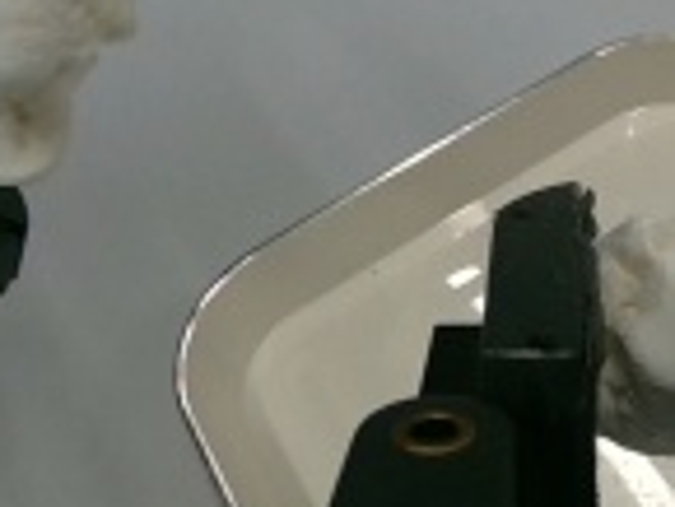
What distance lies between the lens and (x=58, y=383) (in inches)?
10.10

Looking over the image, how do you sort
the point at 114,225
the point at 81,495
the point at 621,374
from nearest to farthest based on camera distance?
the point at 621,374 → the point at 81,495 → the point at 114,225

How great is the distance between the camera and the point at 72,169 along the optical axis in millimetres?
300

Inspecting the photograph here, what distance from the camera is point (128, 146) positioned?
0.983 ft

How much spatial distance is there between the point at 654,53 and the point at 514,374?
186mm

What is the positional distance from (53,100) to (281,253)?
9.9 cm

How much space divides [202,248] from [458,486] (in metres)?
0.208

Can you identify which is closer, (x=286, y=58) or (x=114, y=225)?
(x=114, y=225)

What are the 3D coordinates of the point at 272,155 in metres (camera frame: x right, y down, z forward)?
(-0.016, -0.026, 0.281)

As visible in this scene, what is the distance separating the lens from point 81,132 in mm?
309

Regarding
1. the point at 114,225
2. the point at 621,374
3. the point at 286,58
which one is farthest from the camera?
the point at 286,58

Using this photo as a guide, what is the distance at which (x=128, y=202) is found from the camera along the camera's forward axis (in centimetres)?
28.6

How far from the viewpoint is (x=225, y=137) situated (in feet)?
0.951

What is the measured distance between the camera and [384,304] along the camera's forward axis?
23.9 cm

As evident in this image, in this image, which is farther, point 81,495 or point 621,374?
point 81,495

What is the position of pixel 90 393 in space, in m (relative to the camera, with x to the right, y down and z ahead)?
(-0.054, 0.032, 0.252)

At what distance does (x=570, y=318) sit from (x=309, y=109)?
21.5 cm

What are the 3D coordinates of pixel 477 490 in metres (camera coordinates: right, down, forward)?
(0.009, 0.015, 0.064)

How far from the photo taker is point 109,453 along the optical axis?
0.241 m

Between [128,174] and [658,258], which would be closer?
[658,258]

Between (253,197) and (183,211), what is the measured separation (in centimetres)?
1.9

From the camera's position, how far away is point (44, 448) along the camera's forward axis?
247mm
